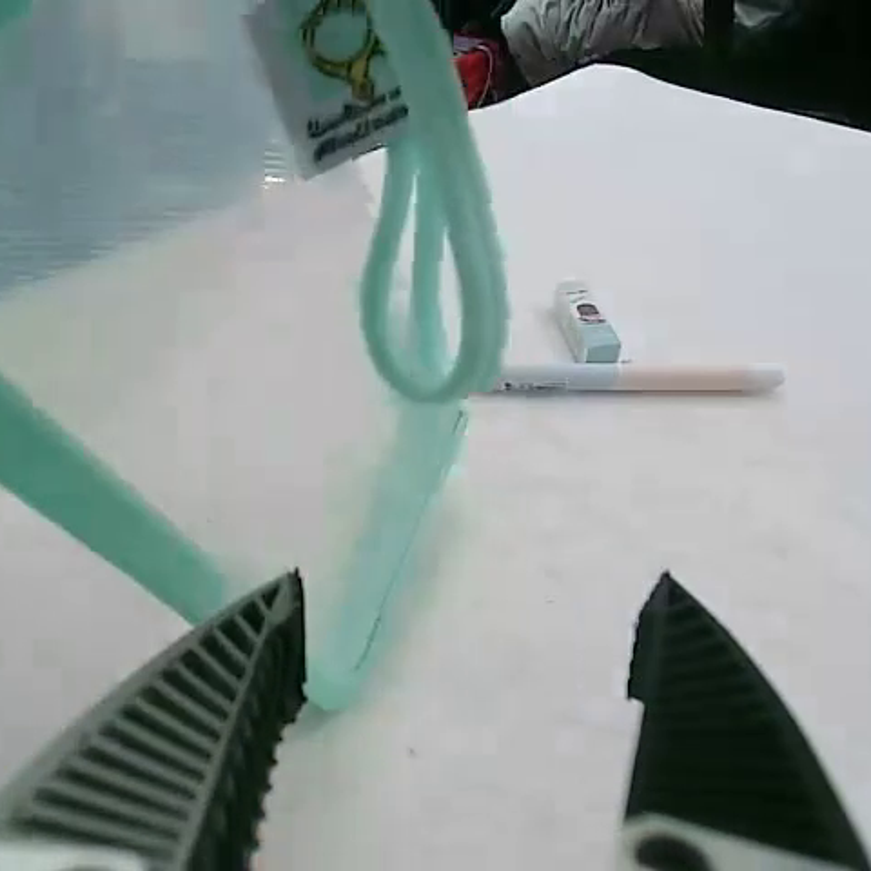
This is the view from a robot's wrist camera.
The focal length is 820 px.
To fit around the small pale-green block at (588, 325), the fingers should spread 2.2 cm.
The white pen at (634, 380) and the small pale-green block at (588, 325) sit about 3.8 cm from each other.
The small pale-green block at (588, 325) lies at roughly 39.6 cm from the camera.
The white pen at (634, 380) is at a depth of 37.4 cm.
